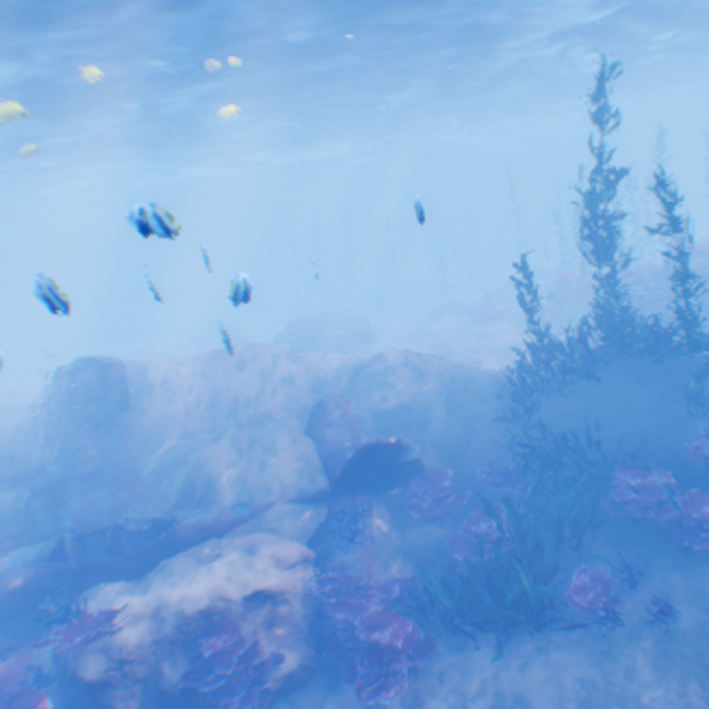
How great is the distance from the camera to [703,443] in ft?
42.6

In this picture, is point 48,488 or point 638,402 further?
point 48,488

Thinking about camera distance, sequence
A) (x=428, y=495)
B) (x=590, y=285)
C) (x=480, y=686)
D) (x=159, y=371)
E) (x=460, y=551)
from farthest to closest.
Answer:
1. (x=590, y=285)
2. (x=159, y=371)
3. (x=428, y=495)
4. (x=460, y=551)
5. (x=480, y=686)

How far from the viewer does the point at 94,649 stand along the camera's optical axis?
12.4 meters

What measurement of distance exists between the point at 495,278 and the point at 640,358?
136ft

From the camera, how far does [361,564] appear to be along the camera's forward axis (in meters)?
13.9

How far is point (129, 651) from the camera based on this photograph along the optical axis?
12.3 m

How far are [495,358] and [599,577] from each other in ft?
40.8

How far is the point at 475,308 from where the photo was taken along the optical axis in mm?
38283

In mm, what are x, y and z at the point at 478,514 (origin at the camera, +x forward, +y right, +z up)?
(13868, 2563, -3148)

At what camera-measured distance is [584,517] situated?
1354 centimetres

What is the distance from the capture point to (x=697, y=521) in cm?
1172

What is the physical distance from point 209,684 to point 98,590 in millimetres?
3496

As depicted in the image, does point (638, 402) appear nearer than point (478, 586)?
No

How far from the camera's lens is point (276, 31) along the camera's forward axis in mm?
21987

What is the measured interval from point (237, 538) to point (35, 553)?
4.09 metres

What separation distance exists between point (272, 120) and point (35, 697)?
105 feet

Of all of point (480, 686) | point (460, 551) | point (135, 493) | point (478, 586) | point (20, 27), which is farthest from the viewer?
point (20, 27)

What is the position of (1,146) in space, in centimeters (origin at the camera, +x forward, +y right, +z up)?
(3493, -1621, 998)

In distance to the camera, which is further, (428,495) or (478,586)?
(428,495)

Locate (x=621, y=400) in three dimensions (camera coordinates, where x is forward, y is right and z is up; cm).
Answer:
(1441, 583, -97)

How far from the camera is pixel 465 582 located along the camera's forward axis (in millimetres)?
12456

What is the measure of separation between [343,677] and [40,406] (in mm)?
14752
